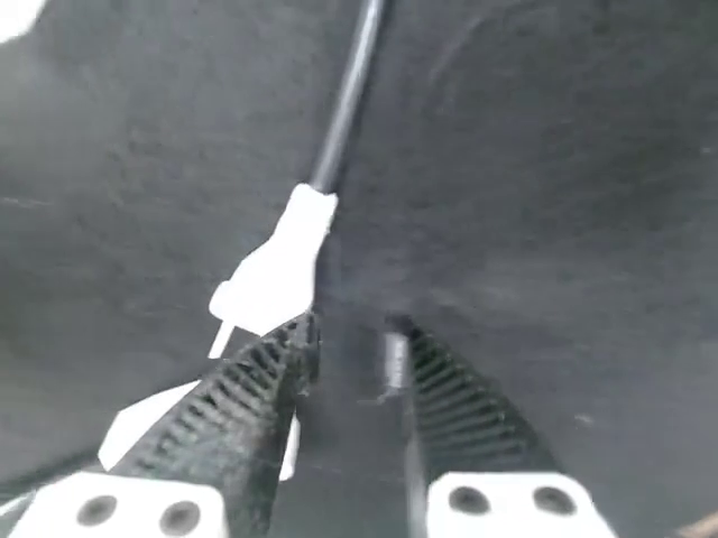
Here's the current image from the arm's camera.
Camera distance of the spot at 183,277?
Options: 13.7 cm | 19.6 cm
13.7 cm
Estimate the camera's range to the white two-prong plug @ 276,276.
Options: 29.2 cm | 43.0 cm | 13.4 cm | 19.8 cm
13.4 cm
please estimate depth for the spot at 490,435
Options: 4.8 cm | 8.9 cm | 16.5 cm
8.9 cm
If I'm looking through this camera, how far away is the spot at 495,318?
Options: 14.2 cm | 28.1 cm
14.2 cm
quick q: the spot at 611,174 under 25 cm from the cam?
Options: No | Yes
Yes
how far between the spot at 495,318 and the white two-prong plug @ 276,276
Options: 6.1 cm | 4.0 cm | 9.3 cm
6.1 cm
